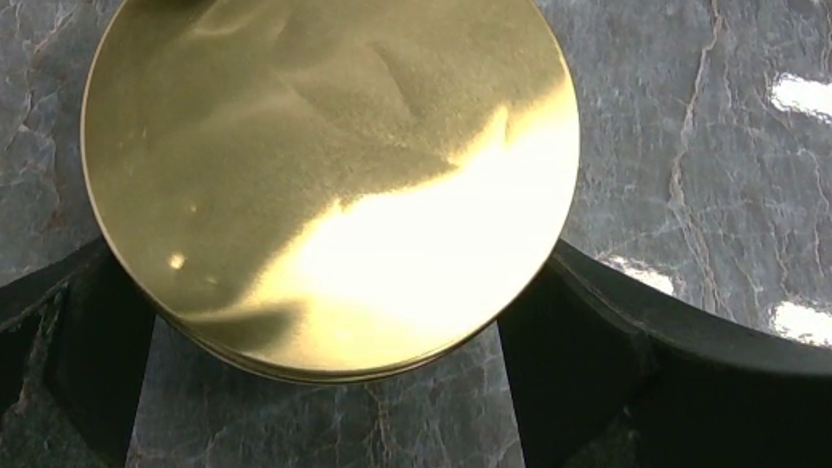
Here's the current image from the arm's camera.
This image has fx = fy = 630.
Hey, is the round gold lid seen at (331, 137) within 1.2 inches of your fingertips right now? no
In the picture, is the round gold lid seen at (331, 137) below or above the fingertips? above
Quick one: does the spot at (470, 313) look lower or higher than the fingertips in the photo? lower
